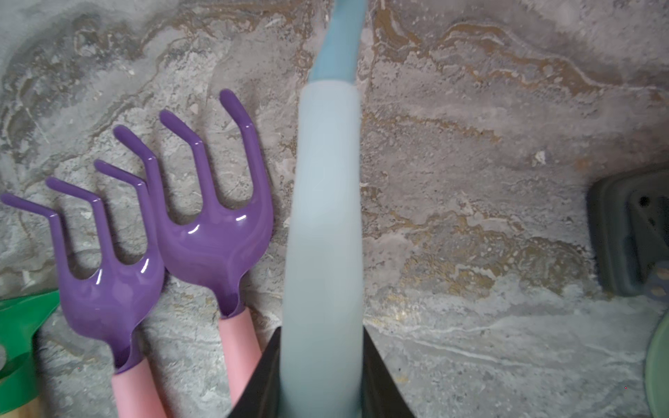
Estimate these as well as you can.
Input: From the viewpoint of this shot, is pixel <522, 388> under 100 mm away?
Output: No.
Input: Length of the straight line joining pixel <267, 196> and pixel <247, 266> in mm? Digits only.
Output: 39
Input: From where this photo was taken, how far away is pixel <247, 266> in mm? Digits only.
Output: 134
